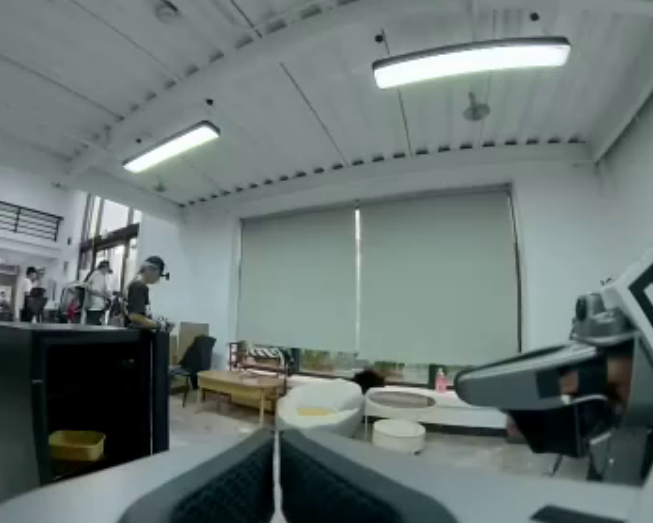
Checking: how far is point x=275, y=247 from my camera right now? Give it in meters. It's about 3.904 m away.
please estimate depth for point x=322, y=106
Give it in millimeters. 2407 mm.
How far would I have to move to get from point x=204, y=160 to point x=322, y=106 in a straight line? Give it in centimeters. About 159.3 cm, straight-line.
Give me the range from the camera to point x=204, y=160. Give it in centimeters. Somewhere near 312.6 cm.
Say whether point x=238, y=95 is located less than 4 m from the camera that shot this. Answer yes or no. yes
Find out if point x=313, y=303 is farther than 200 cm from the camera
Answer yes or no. yes
